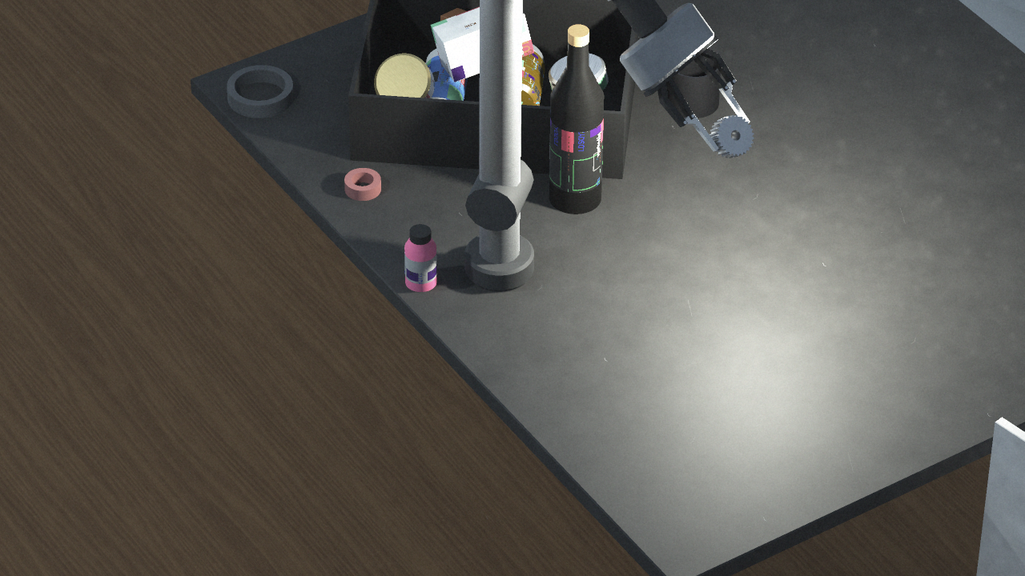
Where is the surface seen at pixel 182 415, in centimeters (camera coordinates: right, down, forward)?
(-57.1, 22.1, 643.6)

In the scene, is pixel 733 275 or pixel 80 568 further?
pixel 80 568

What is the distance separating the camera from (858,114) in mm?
5545

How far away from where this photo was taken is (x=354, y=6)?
734.1cm

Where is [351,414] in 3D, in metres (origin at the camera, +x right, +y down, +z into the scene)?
(-0.279, 0.218, 6.440)

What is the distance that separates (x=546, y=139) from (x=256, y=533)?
1.138 metres

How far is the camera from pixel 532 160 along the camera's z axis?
542.1 cm

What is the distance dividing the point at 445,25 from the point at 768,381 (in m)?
0.780

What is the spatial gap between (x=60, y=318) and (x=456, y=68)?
1.424 m

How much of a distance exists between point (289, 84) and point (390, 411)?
1.036m

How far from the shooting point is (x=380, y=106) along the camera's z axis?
17.672 feet

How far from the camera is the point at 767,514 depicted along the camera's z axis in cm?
489.8

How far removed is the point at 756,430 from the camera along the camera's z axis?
197.67 inches

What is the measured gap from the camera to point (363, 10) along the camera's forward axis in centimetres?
732.9

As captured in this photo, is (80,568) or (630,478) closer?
(630,478)

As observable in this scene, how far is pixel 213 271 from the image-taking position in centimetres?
672.7

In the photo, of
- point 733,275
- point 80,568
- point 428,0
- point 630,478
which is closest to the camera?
point 630,478
